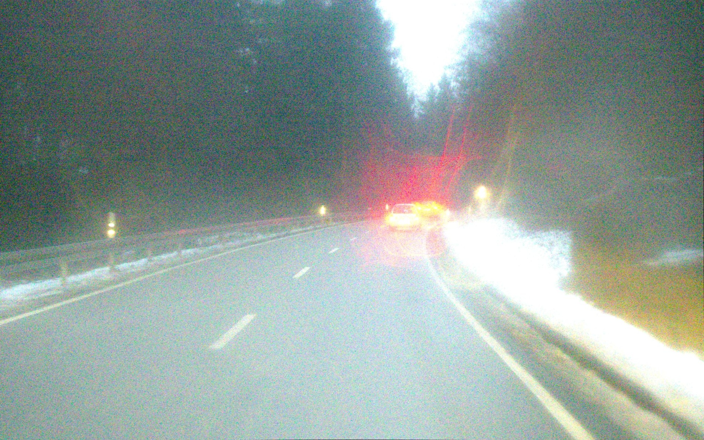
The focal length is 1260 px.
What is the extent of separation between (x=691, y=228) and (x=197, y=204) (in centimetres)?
4977

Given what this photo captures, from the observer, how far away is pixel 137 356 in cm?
1288

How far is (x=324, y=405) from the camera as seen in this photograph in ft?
32.0

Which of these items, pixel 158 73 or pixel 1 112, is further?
pixel 158 73

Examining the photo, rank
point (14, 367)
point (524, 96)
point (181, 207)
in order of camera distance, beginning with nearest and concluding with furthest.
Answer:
point (14, 367) → point (524, 96) → point (181, 207)

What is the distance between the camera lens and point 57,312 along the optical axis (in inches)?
695

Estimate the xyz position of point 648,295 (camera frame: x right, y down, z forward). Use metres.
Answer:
(3.12, 0.83, 13.10)

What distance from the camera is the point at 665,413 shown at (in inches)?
351

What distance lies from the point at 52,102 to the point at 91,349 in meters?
24.7

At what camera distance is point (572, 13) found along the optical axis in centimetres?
3225

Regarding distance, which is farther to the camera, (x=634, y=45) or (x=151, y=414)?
(x=634, y=45)

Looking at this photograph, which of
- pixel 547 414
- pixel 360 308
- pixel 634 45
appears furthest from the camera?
pixel 634 45

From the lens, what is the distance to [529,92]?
143 feet

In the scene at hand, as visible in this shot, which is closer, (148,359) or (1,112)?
(148,359)

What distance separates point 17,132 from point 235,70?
22463mm

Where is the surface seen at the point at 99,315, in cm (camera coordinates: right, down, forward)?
(-349, 138, 1751)

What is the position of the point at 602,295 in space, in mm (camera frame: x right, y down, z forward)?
(3160, 992, 15678)

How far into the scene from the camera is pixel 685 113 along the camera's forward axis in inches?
1045

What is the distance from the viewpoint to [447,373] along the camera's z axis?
37.9 ft

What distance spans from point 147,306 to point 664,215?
8.39 m

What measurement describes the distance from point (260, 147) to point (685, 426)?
236ft

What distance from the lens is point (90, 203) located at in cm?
4179

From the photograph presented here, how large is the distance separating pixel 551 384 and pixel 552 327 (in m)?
3.97
